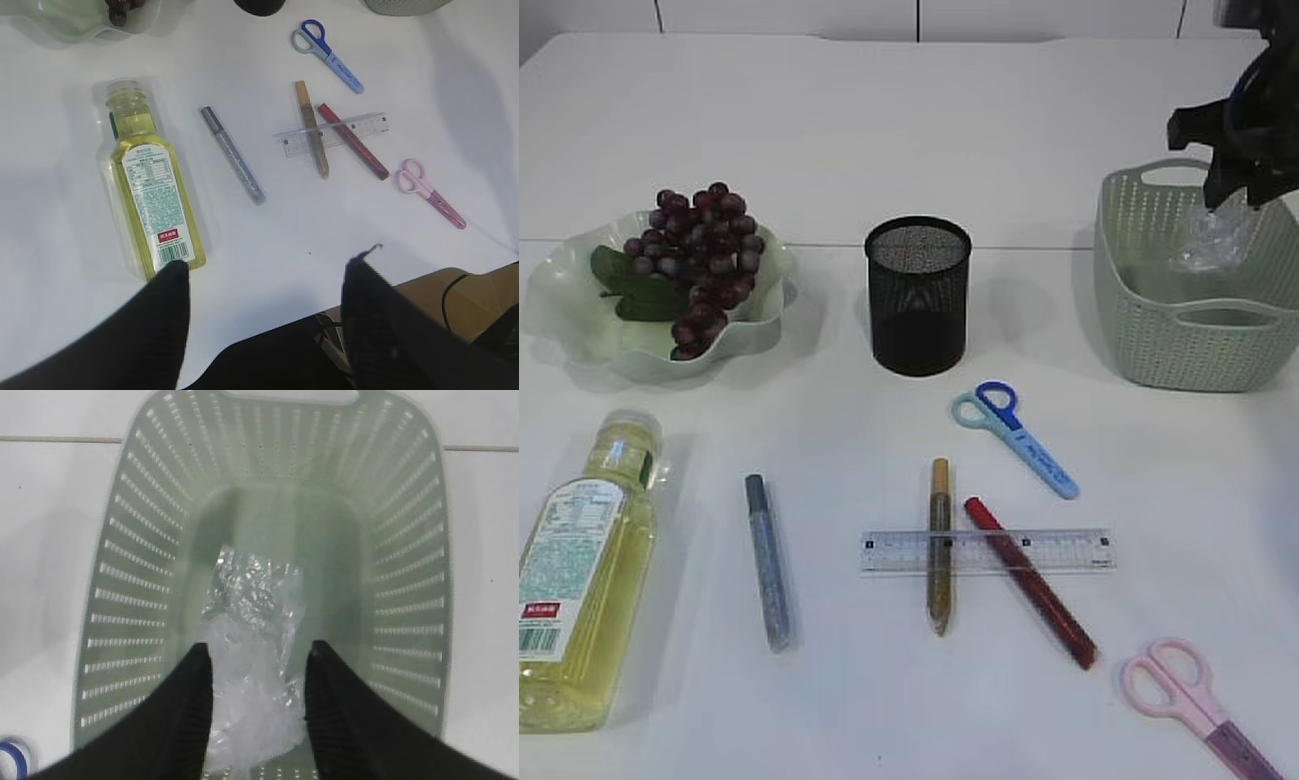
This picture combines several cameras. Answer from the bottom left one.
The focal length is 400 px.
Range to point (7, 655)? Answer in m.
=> 0.267 m.
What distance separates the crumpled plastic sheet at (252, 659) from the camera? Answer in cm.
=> 25.5 cm.
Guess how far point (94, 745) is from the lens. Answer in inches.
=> 2.7 in.
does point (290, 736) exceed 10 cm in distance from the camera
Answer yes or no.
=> Yes.
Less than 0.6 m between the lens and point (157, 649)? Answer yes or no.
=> Yes.
